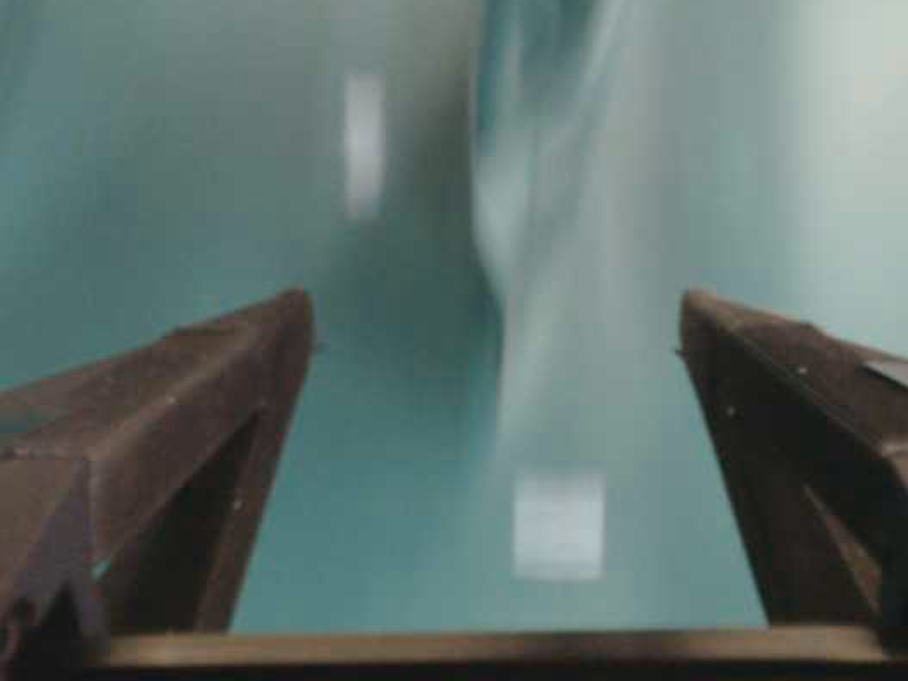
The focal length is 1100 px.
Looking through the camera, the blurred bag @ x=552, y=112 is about 263 millimetres away.
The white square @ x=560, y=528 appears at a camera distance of 222 millimetres.
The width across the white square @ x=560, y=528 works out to 19 millimetres.
